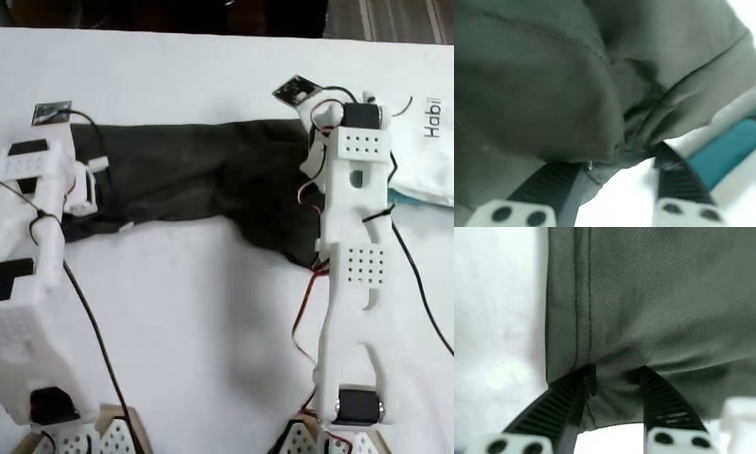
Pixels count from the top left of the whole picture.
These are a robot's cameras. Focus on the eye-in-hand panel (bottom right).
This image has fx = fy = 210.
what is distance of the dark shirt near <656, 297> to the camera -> 10.6 centimeters
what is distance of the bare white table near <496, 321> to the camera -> 12.9 centimeters
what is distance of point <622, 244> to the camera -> 10.5 centimeters
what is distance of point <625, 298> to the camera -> 10.6 centimeters
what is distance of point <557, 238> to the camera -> 10.8 centimeters
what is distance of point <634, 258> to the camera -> 10.4 centimeters
